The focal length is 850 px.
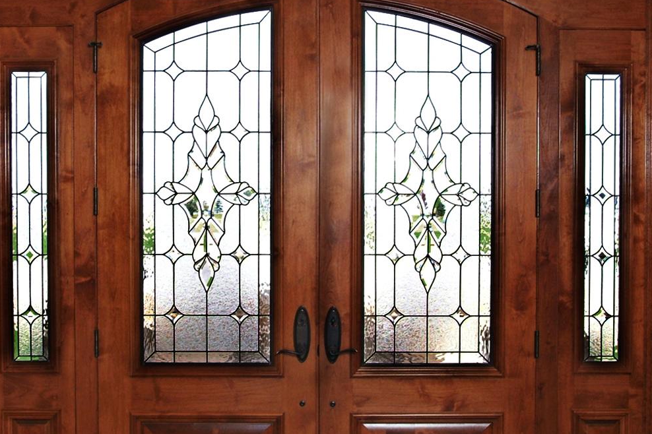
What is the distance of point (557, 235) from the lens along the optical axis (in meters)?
3.77

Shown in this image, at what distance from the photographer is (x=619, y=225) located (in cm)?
379

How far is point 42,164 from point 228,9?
3.47 ft

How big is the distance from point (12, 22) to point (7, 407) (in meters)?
1.70

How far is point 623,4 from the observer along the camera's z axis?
3.85 metres

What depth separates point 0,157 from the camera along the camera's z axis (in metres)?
3.77

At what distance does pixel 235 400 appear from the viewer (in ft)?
12.2

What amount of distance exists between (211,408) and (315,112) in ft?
4.52

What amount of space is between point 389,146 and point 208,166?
31.5 inches

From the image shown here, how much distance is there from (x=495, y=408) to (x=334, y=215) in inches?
43.9

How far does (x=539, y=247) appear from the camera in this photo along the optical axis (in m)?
3.76

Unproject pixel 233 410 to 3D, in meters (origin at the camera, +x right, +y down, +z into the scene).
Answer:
(-0.41, 0.85, 3.71)

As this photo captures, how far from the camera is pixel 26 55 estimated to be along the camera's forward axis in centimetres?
381

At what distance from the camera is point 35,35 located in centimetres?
382

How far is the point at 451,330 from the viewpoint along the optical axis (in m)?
3.75

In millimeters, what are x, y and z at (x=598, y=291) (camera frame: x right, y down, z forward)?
(1216, 335, 3786)

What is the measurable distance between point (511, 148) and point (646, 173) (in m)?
0.61

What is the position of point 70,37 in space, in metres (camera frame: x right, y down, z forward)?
(-1.12, -0.78, 3.81)
